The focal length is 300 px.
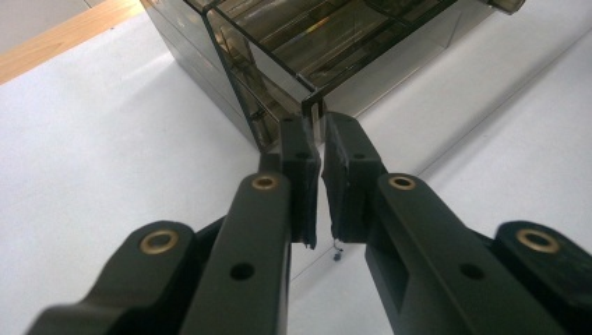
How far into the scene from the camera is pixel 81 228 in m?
0.190

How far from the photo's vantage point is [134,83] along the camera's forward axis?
0.250m

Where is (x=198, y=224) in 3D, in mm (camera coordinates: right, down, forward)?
(-58, 34, 181)

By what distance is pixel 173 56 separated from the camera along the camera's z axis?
0.819 ft

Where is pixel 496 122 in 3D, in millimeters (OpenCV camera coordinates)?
(125, -29, 188)

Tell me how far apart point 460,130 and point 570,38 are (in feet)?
0.378

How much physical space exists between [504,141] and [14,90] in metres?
0.385

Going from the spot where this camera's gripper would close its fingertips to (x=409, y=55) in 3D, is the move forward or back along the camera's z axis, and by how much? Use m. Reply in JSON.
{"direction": "forward", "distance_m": 0.048}

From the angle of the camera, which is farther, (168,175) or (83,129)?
(83,129)

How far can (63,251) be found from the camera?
183 mm

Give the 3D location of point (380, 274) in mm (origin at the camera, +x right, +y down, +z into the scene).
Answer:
(23, 29, 83)

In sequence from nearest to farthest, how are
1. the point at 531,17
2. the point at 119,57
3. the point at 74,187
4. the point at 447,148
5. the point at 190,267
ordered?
the point at 190,267 < the point at 447,148 < the point at 74,187 < the point at 531,17 < the point at 119,57

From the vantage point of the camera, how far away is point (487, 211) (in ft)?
0.534

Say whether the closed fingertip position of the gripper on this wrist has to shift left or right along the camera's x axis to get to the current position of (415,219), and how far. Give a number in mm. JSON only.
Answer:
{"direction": "right", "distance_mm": 21}

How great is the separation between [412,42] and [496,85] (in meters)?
0.098

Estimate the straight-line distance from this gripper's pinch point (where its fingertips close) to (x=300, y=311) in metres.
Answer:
0.088

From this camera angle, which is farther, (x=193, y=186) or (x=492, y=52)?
(x=492, y=52)

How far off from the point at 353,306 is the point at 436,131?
11.7cm

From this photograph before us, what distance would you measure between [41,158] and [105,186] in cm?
6.6

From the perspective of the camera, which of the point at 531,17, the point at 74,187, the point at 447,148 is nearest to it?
the point at 447,148

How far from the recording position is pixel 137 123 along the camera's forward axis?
0.227 meters

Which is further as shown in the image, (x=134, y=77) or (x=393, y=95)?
(x=134, y=77)

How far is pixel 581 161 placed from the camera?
0.170 meters

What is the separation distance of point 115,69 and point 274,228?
0.269 meters

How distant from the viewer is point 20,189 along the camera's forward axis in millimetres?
210

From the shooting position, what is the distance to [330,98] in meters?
0.118

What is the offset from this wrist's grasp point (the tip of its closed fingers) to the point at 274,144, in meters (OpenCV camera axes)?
(-0.019, -0.011, 0.093)
